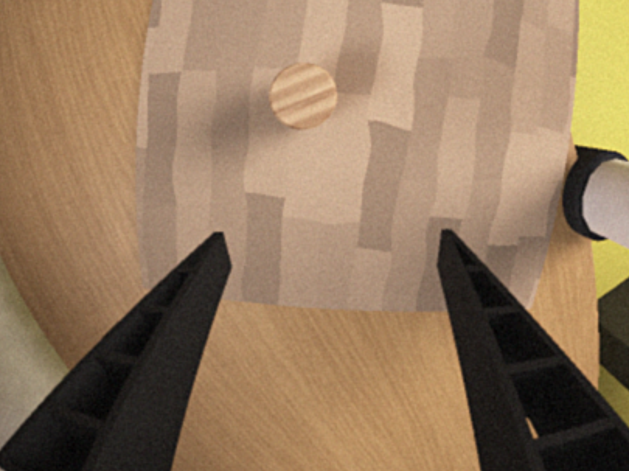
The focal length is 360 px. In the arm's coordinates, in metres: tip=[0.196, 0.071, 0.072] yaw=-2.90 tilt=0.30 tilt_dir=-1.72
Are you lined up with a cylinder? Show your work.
Cylinder: pixel (302, 95)
Where the gripper would land: (322, 175)
Offset right in the image ≈ -0.011 m
Offset up in the image ≈ 0.056 m
Image right, in the arm's axes = (cos(yaw), sin(yaw)) = (cos(-2.90), sin(-2.90)) = (-0.971, -0.239)
Image up, in the arm's axes = (-sin(yaw), cos(yaw)) = (0.239, -0.971)
Move = offset right × image right + offset up × image up = -0.011 × (-0.971, -0.239) + 0.056 × (0.239, -0.971) = (0.024, -0.052) m
Goal = tip + move = (0.196, 0.071) + (0.024, -0.052) = (0.220, 0.019) m
Distance to move = √(0.024² + (-0.052)²) = 0.057 m
Lined up (within 0.02 m)? 0.057 ≥ 0.02, so no
